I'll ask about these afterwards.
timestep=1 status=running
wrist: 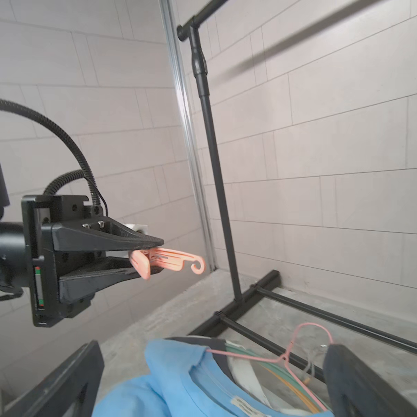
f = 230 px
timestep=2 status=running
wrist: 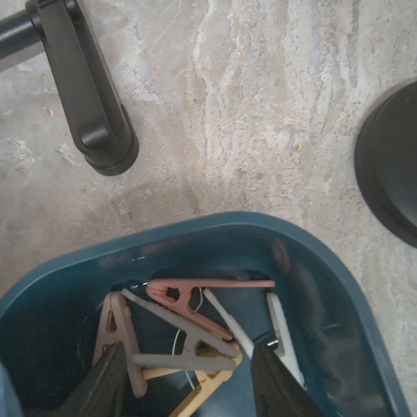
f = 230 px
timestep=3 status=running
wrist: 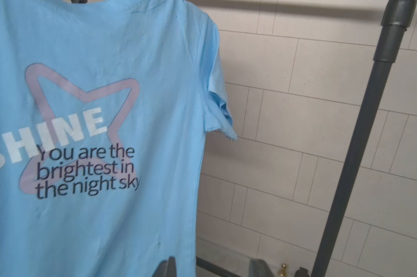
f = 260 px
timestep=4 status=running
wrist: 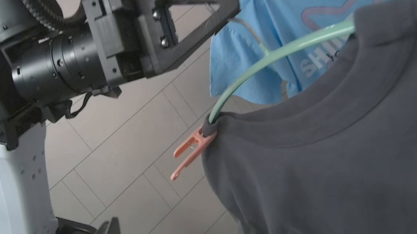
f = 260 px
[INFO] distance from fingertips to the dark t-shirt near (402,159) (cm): 15.0
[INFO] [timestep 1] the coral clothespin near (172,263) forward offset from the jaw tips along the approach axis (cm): 10.2
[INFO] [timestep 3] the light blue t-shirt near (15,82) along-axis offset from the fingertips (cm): 20.2
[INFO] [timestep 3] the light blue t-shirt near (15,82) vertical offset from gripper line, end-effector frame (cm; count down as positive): -0.5
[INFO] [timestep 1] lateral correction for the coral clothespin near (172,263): left
